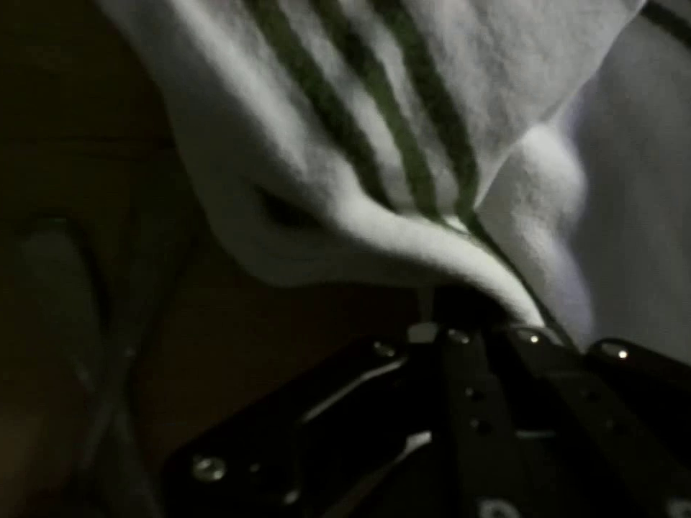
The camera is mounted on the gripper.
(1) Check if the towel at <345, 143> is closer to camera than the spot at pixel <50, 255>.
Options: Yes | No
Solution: Yes
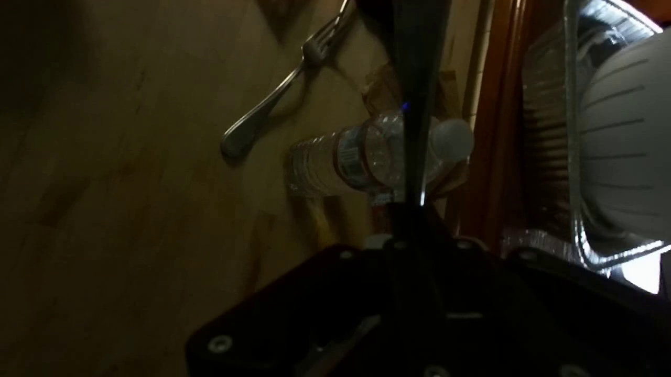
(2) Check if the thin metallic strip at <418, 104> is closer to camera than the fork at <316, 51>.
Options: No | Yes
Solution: Yes
